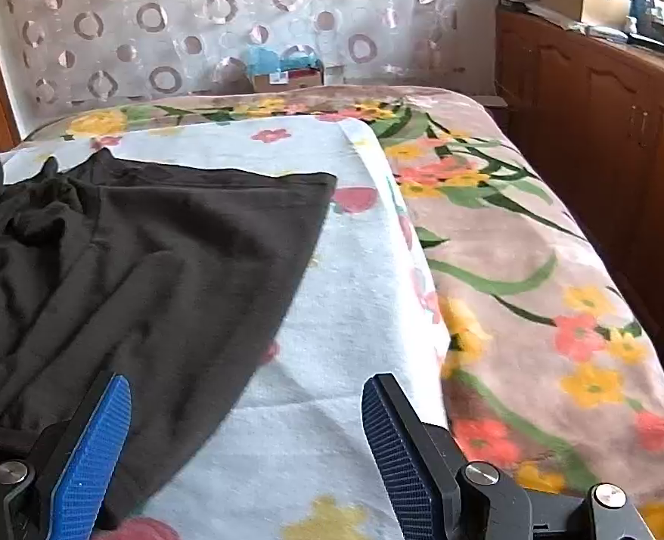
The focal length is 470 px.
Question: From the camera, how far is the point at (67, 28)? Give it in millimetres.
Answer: About 2041 millimetres.

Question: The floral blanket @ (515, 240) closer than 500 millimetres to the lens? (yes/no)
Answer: No.

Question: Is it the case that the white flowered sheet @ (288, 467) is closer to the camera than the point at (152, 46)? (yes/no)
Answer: Yes.

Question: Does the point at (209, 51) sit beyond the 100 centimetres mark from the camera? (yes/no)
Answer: Yes.

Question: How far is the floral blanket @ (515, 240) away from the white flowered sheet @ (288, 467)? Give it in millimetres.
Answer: About 634 millimetres.

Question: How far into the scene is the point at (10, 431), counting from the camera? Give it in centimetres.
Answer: About 13.6 centimetres.

